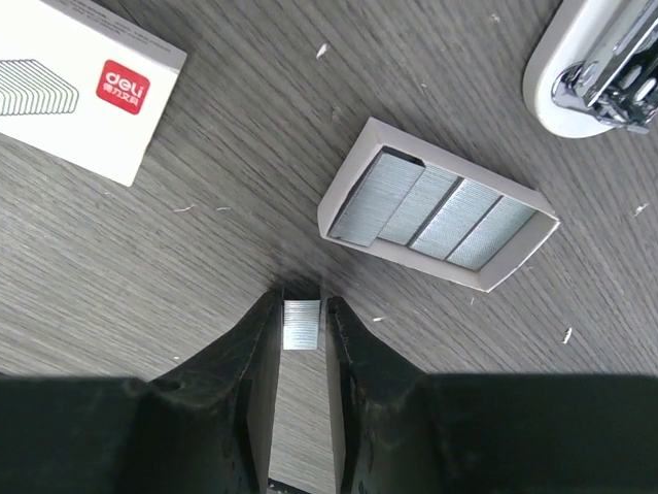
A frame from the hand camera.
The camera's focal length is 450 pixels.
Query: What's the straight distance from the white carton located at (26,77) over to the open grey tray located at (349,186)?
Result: 6.8 cm
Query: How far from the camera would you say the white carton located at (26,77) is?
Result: 8.0 cm
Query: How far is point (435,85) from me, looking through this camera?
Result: 10.4 cm
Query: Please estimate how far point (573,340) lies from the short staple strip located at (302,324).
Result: 10.8 cm
